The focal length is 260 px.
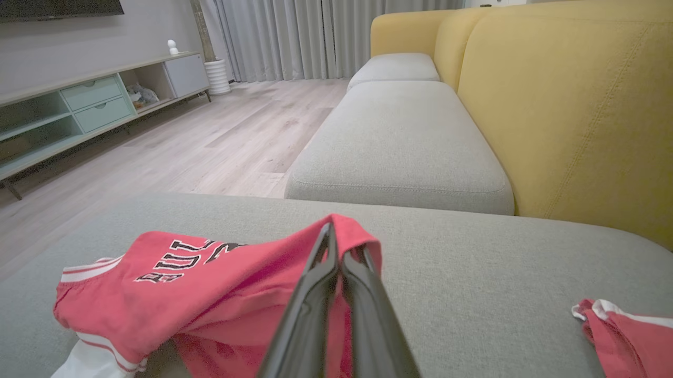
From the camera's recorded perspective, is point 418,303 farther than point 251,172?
No

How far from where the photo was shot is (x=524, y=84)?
62.4cm

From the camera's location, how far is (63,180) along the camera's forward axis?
1.547 meters

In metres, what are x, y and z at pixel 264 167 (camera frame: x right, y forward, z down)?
(-0.416, 1.483, -0.243)

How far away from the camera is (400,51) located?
252.8cm

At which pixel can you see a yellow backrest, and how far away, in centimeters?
[579, 105], 43.4 centimeters

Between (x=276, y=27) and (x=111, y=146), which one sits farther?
(x=276, y=27)

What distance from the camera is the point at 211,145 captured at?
180.9 centimetres

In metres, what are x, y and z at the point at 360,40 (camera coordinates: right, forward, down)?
(0.295, 3.210, -2.125)

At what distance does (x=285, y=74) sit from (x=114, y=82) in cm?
220.7

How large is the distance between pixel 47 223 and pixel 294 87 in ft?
8.810

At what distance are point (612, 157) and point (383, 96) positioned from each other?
86.2cm

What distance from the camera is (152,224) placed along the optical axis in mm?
480

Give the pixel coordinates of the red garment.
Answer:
(210,288)

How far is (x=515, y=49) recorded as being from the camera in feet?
2.305

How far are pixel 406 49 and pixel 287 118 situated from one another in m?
1.380

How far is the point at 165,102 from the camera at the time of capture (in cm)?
231.7

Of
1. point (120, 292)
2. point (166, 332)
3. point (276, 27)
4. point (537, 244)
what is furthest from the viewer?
point (276, 27)

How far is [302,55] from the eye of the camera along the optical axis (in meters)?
3.418
